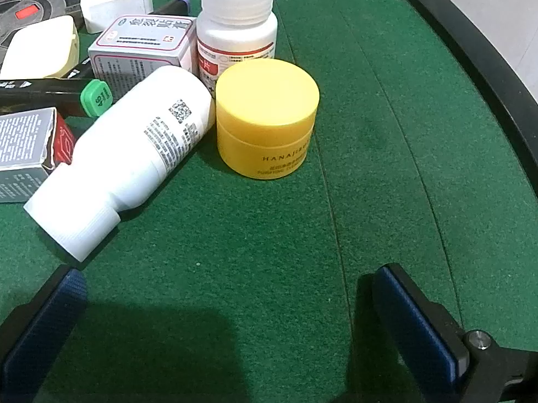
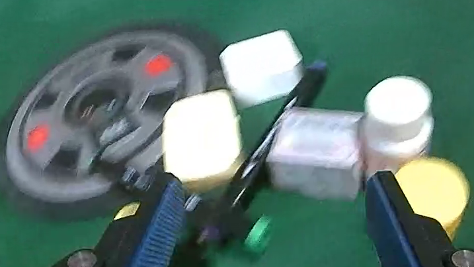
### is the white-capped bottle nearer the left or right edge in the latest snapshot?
right

